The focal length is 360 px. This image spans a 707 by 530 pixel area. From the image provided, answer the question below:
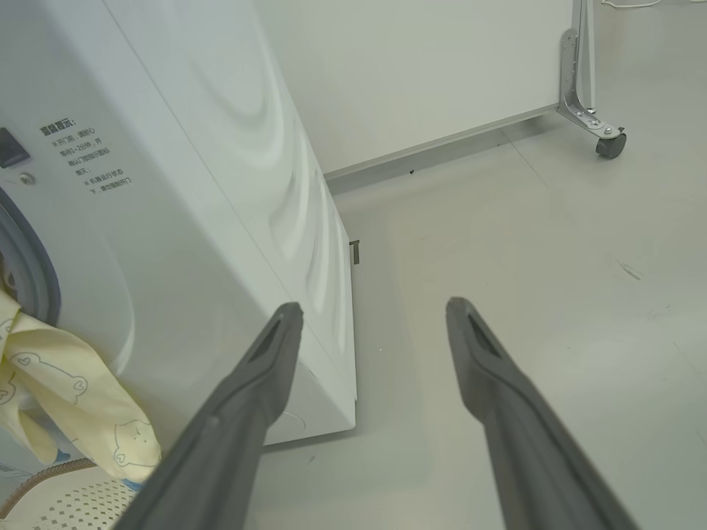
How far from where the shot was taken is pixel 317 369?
1.285ft

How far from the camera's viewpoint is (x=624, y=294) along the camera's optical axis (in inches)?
19.80

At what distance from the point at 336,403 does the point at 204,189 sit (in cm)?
28.3

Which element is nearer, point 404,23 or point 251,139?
point 251,139

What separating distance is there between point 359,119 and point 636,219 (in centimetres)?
55.6

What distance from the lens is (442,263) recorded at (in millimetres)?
662

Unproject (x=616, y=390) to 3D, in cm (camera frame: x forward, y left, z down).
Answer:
(42.0, -32.0, 15.4)

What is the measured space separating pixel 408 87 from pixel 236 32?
426 mm

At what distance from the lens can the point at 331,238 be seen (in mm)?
611

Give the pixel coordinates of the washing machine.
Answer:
(199, 221)

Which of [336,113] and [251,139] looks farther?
[336,113]

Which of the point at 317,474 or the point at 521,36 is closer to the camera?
the point at 317,474

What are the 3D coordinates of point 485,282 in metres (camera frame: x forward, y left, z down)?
(0.601, -0.222, 0.029)

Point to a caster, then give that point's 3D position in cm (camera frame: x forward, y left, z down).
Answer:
[608, 144], at (69.8, -51.8, -24.6)

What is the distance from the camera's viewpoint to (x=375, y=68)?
2.307 ft

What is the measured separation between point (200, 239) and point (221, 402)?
20.9cm

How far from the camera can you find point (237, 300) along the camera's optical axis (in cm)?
30.1

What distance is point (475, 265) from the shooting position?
0.634 metres

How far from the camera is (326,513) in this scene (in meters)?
0.444
